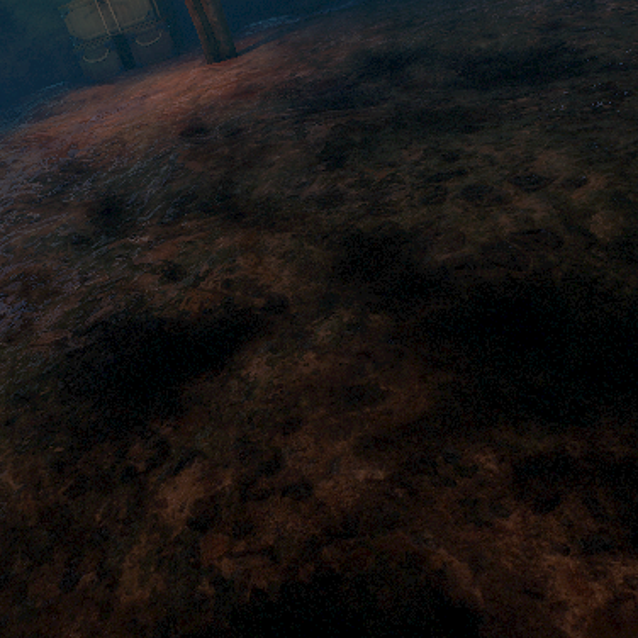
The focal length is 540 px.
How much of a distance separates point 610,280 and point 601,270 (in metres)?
0.06

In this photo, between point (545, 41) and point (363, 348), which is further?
point (545, 41)

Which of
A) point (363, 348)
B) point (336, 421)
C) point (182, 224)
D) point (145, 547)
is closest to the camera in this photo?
point (145, 547)

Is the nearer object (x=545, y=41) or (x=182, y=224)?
(x=182, y=224)

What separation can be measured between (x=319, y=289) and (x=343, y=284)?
0.12 metres

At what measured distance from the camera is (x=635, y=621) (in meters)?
1.34

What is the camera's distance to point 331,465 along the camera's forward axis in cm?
189

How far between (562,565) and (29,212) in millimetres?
5023

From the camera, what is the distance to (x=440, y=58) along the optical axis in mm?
5505

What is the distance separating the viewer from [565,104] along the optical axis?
12.6 ft

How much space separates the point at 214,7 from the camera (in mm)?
8434

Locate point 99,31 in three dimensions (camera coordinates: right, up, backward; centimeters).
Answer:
(-483, 635, -1075)

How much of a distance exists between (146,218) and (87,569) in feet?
9.33

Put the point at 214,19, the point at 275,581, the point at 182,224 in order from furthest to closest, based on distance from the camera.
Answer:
the point at 214,19 > the point at 182,224 > the point at 275,581

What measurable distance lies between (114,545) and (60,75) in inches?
573

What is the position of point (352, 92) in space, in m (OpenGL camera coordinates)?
(0.33, 2.40, -5.59)

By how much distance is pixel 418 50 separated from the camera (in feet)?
19.5

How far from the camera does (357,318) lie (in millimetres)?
2517

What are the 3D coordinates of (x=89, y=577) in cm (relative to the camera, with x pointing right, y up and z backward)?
(-74, -81, -174)

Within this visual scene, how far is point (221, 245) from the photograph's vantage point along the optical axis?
3390 millimetres

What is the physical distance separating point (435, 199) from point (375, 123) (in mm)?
1606

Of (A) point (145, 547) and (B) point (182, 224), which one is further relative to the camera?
(B) point (182, 224)

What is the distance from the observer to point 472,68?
202 inches
